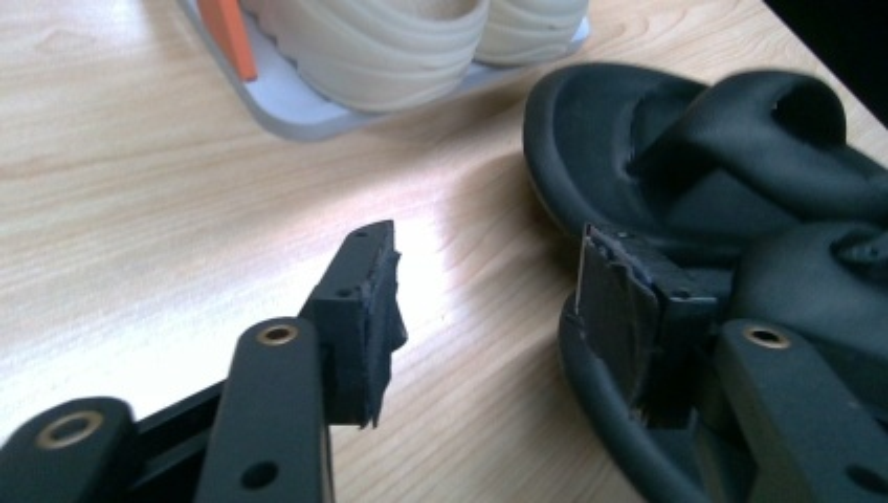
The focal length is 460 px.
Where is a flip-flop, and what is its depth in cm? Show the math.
Position in the image: (690, 162)
Opposite edges: (701, 264), (709, 86)
Size in pixels = √((709 - 701)² + (264 - 86)²) = 178 px
Actual size ≈ 7.7 cm
Depth = focal length × actual size / size in pixels = 460 × 7.7 / 178 = 19.9 cm
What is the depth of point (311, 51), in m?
0.20
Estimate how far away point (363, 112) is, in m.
0.22
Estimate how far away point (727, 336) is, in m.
0.07
